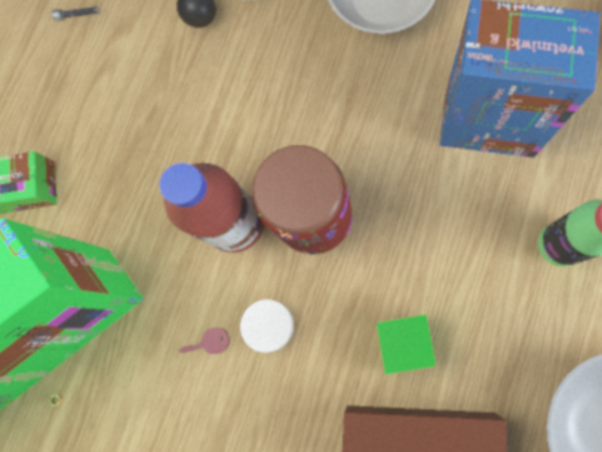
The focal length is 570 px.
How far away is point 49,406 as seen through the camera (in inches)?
21.98

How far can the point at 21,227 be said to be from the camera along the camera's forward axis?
0.438m

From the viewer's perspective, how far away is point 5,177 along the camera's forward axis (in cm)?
56.6

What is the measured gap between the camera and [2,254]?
1.369 feet

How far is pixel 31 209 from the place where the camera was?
597 millimetres

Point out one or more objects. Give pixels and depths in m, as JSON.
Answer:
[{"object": "key", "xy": [211, 341], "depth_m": 0.544}, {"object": "block", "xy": [424, 446], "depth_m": 0.459}]
